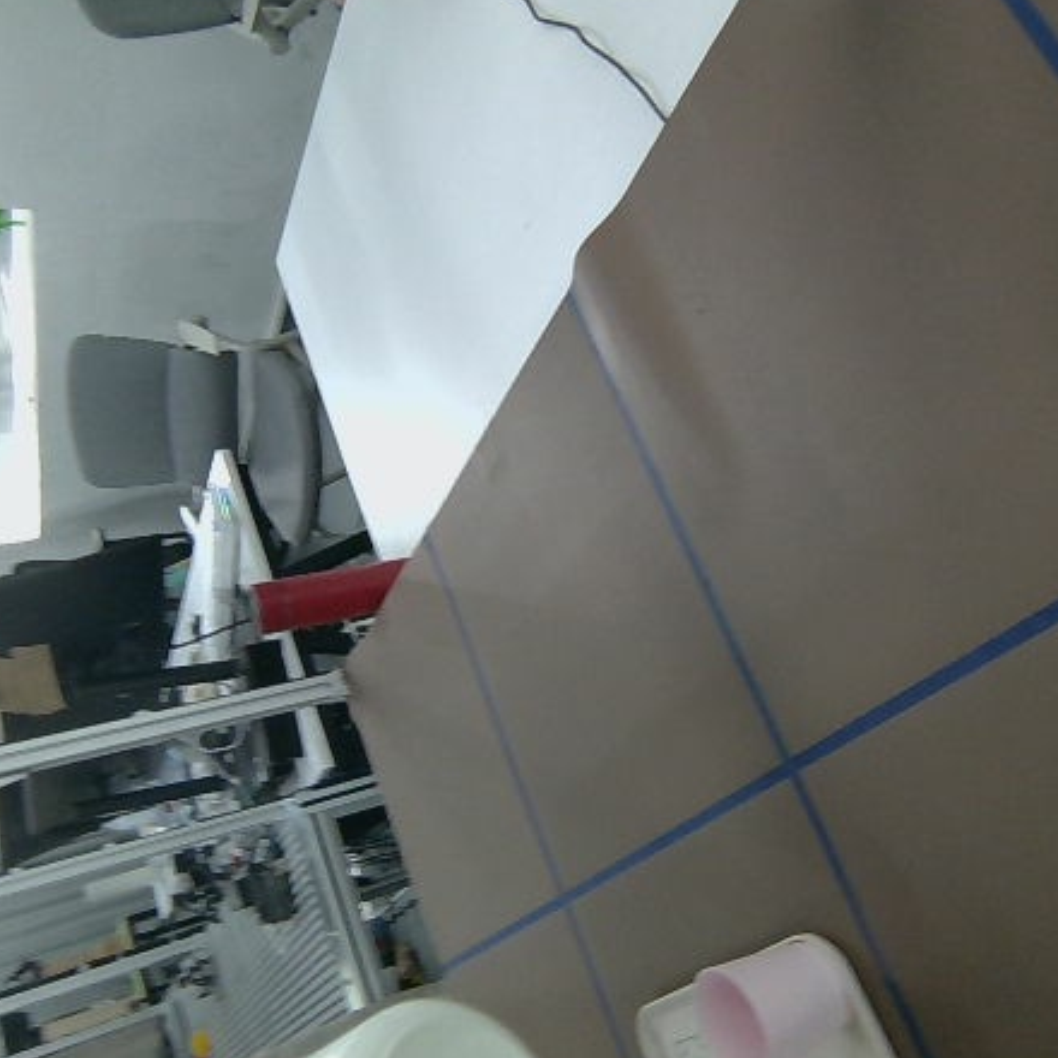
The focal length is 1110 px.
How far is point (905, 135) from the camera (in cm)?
57.7
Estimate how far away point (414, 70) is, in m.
1.248
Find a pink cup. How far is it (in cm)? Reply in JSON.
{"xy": [768, 1003], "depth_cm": 67.0}
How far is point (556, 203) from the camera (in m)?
1.053
